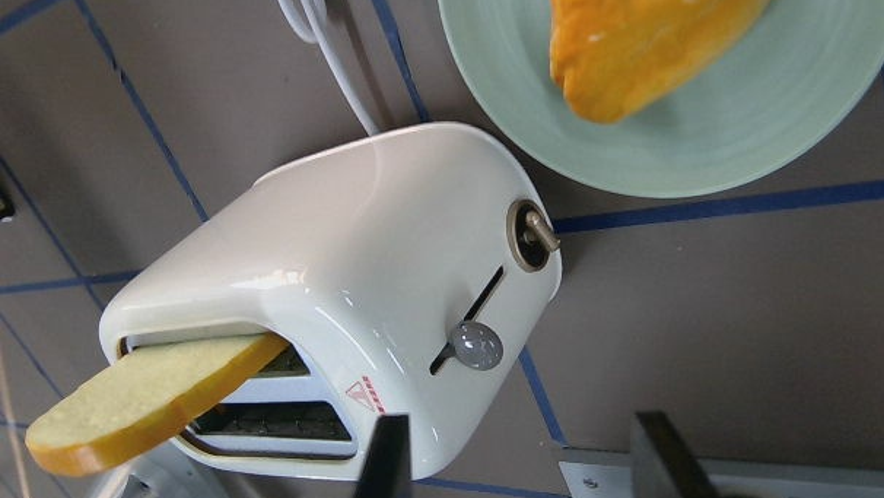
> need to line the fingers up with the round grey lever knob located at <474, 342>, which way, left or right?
left
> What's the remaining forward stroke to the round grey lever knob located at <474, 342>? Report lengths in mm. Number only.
126
